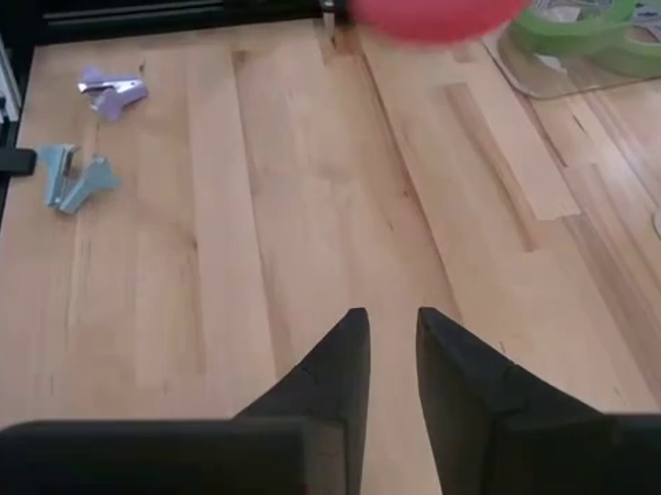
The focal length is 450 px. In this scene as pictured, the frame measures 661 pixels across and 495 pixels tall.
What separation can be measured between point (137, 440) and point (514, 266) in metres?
0.35

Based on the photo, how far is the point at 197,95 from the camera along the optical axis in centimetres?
44.4

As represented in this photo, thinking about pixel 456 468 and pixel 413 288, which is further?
pixel 413 288

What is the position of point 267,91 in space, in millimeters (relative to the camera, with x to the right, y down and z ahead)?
(-61, -155, 447)

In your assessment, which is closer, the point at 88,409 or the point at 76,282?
the point at 88,409

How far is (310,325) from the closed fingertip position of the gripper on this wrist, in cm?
21.9

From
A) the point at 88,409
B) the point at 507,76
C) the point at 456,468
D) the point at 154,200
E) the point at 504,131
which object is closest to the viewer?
the point at 456,468

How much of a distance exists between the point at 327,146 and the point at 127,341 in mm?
229

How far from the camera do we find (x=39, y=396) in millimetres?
299

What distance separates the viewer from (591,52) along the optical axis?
1.476 feet

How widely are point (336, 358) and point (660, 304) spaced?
358mm

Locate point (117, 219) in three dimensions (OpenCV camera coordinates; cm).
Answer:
(-17.1, -2.3, 37.0)

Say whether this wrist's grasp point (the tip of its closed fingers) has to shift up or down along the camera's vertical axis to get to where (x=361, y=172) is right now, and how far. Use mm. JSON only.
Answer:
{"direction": "up", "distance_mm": 85}

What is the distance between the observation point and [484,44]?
0.49 metres

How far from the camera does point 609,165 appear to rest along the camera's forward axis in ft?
1.31

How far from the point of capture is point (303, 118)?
1.403 ft

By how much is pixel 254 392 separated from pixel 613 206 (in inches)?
13.14

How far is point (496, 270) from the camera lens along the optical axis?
1.129 ft

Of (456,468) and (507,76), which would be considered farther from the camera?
(507,76)

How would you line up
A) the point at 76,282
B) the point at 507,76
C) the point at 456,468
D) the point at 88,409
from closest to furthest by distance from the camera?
the point at 456,468
the point at 88,409
the point at 76,282
the point at 507,76

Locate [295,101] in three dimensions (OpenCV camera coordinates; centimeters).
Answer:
(-3.4, -14.3, 44.0)

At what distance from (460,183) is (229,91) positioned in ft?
0.80

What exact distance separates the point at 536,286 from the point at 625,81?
285 mm

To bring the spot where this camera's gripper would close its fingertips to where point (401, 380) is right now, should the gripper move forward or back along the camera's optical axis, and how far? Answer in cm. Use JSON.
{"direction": "forward", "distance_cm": 19.3}

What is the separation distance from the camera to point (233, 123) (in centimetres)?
42.4

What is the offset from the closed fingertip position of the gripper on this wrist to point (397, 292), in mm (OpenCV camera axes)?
(34, 15, 227)

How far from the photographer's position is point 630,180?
1.281 feet
